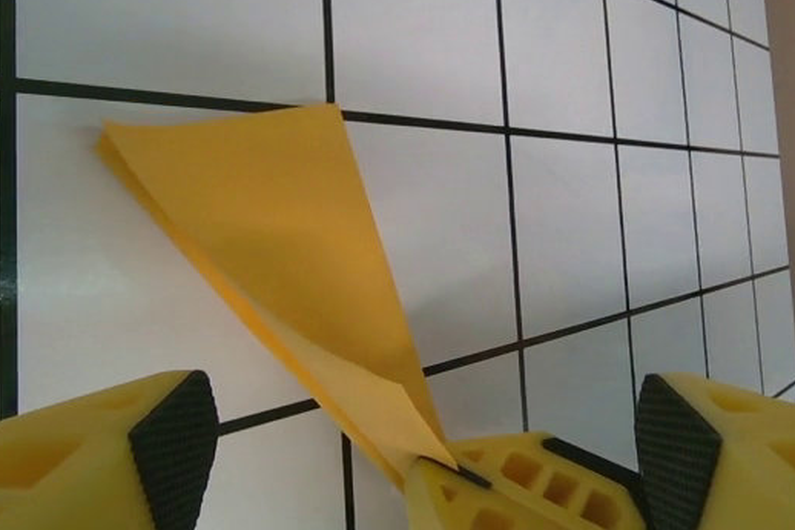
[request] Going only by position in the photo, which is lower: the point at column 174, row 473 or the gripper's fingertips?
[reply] In the photo, the point at column 174, row 473 appears lower than the gripper's fingertips.
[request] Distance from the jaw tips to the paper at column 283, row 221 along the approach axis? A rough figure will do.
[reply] Something like 4 inches.
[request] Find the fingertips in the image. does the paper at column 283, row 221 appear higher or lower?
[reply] In the image, the paper at column 283, row 221 appears higher than the fingertips.
